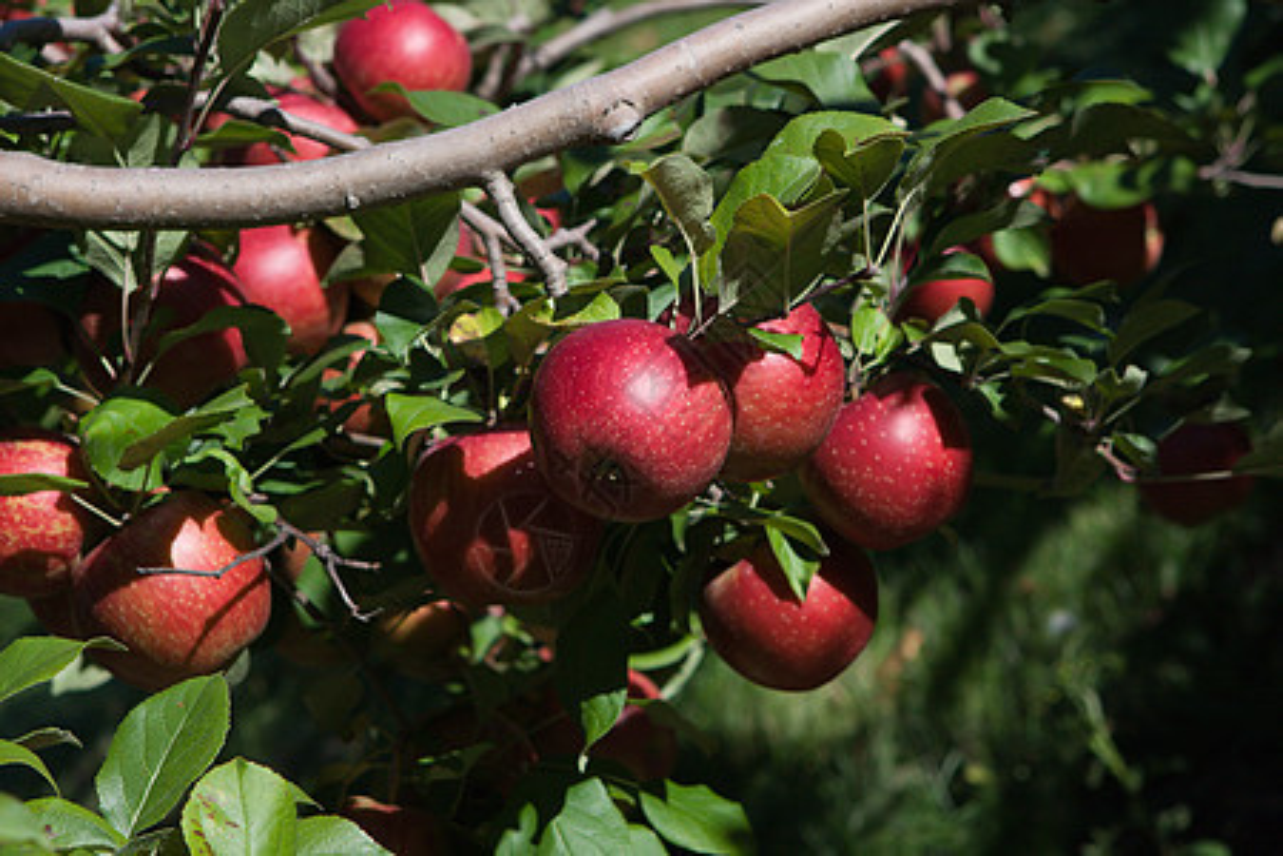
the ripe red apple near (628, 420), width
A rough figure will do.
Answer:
About 3 inches across.
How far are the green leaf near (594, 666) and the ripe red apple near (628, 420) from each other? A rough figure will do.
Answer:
Roughly 6 inches in a straight line.
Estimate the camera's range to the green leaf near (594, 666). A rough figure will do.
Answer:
Looks like 31 inches.
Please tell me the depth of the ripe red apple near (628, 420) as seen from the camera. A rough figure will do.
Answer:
27 inches.
